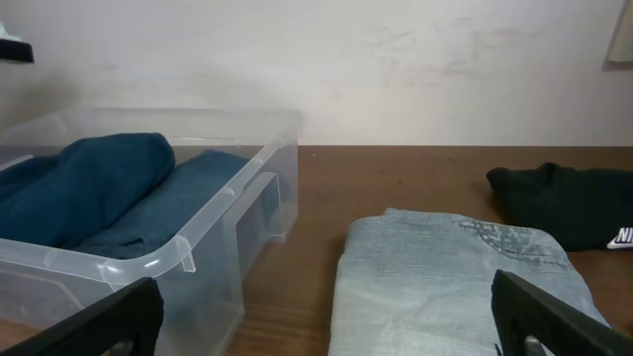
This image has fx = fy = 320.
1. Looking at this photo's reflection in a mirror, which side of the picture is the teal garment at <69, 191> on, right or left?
Right.
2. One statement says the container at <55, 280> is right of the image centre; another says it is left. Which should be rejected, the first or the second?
The first.
